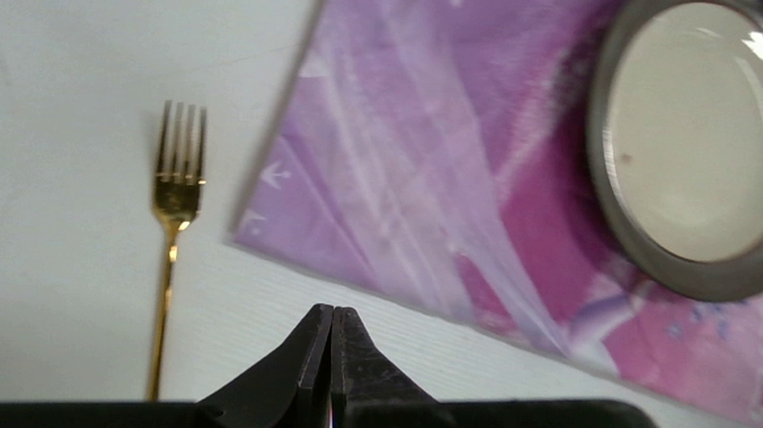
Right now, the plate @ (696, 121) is 331 millimeters from the gripper tips.
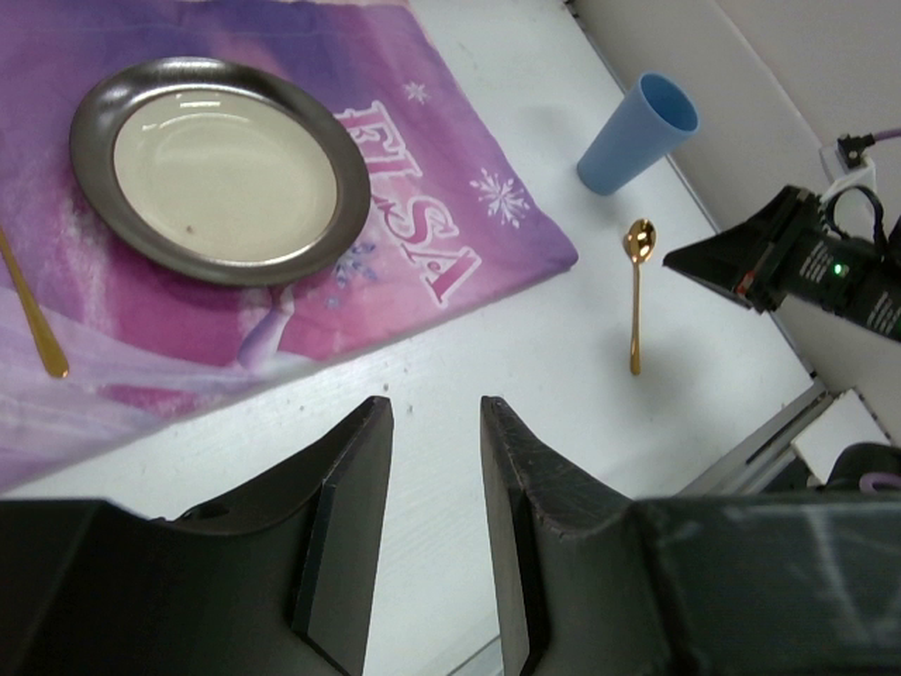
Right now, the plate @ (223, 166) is 393 millimeters from the gripper tips.
